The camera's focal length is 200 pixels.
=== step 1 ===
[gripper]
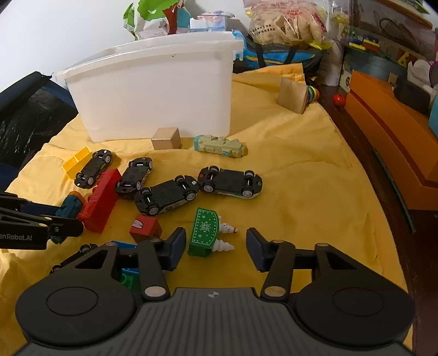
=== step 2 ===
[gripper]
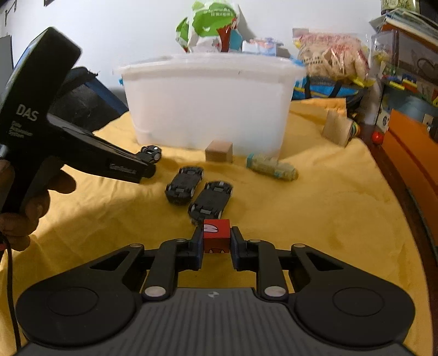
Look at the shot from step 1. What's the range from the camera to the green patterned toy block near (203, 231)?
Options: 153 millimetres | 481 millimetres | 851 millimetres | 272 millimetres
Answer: 153 millimetres
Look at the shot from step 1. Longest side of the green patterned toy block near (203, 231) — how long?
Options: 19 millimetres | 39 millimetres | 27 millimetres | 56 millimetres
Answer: 39 millimetres
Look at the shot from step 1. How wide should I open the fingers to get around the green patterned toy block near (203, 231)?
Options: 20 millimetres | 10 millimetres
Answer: 20 millimetres
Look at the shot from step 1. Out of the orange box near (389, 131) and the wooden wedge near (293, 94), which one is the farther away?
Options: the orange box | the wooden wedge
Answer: the wooden wedge
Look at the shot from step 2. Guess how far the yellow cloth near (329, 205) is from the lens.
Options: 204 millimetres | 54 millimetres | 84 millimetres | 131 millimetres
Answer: 204 millimetres
